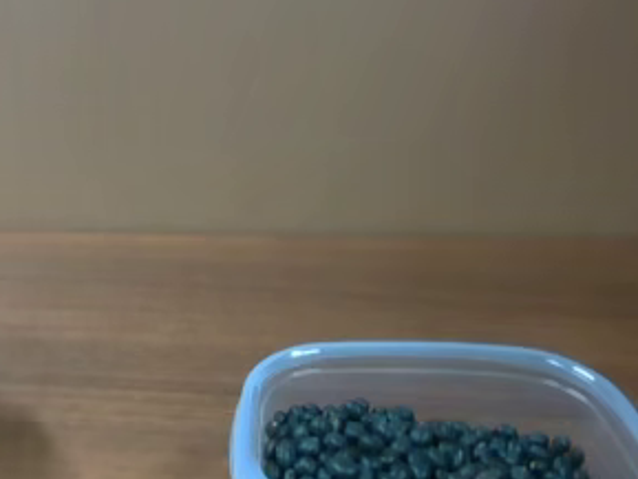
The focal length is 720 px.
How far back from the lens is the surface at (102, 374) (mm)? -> Roughly 430 millimetres
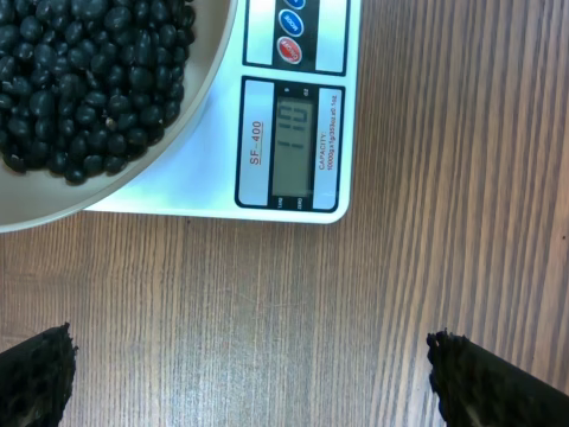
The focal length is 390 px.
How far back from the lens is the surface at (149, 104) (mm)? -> Roughly 166 millimetres
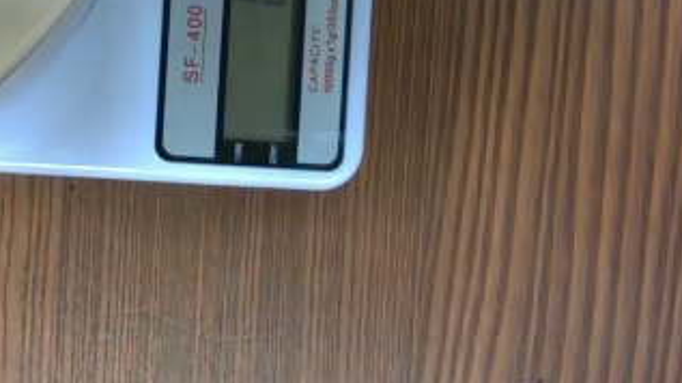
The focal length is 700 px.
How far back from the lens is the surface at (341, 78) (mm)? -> Roughly 209 millimetres
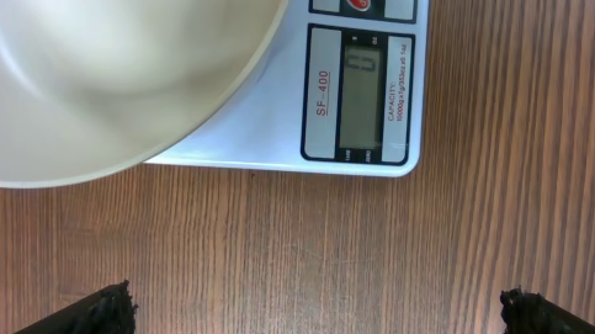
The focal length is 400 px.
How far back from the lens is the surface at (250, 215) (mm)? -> Roughly 225 millimetres
